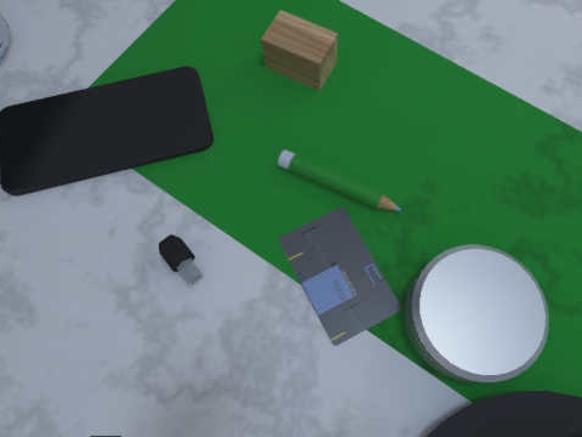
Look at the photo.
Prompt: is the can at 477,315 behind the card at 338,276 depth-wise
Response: No.

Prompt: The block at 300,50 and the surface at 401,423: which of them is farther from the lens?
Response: block at 300,50

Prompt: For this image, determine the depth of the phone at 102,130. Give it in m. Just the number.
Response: 0.368

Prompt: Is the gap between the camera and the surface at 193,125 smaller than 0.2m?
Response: No.

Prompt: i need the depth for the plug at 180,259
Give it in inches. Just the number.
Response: 12.8

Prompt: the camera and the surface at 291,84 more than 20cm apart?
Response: Yes.

